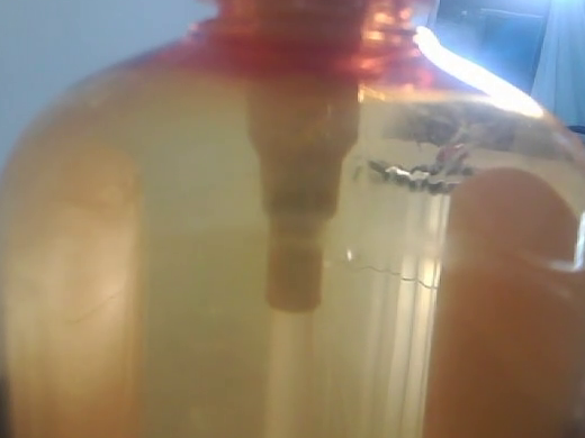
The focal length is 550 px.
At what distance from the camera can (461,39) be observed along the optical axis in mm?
2868

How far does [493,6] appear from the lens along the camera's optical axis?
269.2 cm

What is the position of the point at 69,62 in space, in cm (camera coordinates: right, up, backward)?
(-19.0, 13.4, -47.4)

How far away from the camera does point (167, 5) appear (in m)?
0.57

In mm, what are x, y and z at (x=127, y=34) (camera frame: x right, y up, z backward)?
(-157, 177, -530)

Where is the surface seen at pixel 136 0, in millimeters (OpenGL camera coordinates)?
(-149, 209, -529)

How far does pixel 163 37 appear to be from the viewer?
57.7cm

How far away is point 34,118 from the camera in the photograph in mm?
456

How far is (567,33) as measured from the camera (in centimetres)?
234.0

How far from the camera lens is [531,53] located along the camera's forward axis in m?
2.56

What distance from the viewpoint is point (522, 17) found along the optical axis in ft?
8.48

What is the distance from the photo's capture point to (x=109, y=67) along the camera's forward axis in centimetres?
51.9
